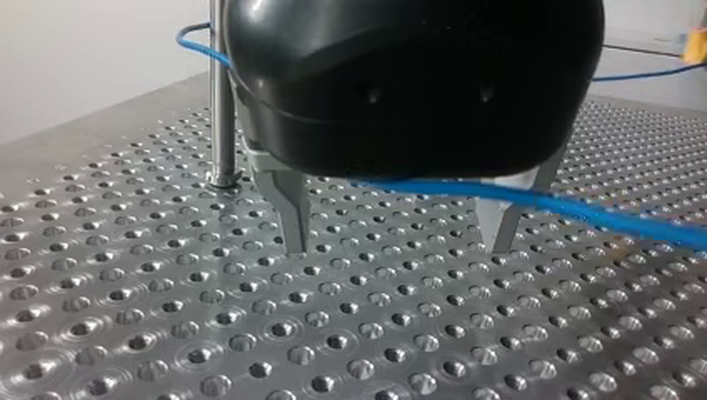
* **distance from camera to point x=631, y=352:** 18.9 centimetres
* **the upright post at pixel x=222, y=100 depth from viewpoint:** 25.8 centimetres
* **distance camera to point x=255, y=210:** 25.5 centimetres
